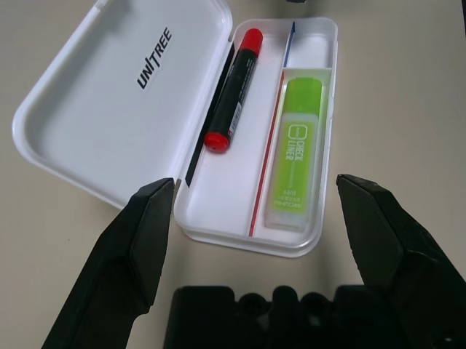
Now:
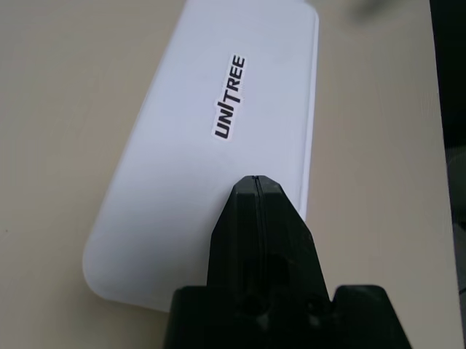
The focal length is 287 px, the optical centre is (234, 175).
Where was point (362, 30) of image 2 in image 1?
[380, 30]
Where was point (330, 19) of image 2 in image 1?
[350, 27]
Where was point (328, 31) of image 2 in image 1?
[348, 37]
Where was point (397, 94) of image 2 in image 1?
[416, 78]
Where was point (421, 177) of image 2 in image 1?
[440, 143]
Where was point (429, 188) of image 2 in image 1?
[449, 151]
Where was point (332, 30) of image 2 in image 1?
[352, 35]
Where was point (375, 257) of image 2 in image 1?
hidden
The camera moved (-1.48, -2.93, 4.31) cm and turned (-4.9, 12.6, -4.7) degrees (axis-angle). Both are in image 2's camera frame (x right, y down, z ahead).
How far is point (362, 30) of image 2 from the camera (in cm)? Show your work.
Match in image 1: (380, 30)
Lens distortion: small
Without the rotation = (380, 30) rotated by (4.9, -12.6, 4.7) degrees = (324, 22)
Disparity in x = 324 - 362 = -38 px
Pixels from centre = 324 - 234 = 90 px
Depth = (focal length * move right - pixels from centre * move ahead) / disparity = (287 * (-1.48) - 90 * 4.31) / (-38) = (-424.76 - 387.9) / (-38) = -812.66 / (-38) = 21.4 cm
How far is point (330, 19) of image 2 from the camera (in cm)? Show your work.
Match in image 1: (350, 27)
Lens distortion: small
Without the rotation = (350, 27) rotated by (4.9, -12.6, 4.7) degrees = (297, 13)
Disparity in x = 297 - 330 = -33 px
Pixels from centre = 297 - 234 = 63 px
Depth = (focal length * move right - pixels from centre * move ahead) / disparity = (287 * (-1.48) - 63 * 4.31) / (-33) = (-424.76 - 271.53) / (-33) = -696.29 / (-33) = 21.1 cm
